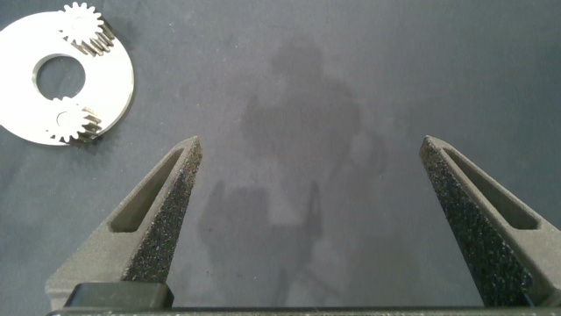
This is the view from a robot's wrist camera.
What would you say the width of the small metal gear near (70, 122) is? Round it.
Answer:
2 inches
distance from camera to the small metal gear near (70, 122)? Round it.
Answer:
11 inches
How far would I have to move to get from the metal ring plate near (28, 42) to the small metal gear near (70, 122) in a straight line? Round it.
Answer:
4 inches
